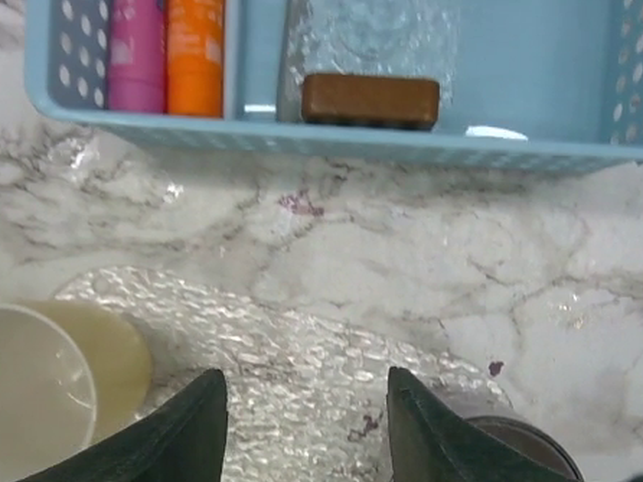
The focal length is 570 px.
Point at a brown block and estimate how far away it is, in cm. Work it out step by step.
Location: (335, 97)
Opposite edges: (301, 97), (438, 105)
Apparent span = sqrt((438 - 301)**2 + (105 - 97)**2) = 137 px
Real span ~ 5.9 cm
Depth = focal length * real span / apparent span = 570 * 5.9 / 137 = 24.5 cm
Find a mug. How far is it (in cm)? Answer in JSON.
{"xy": [22, 384], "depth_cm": 29.3}
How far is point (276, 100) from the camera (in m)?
0.32
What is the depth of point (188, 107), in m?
0.29
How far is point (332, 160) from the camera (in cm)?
32.3
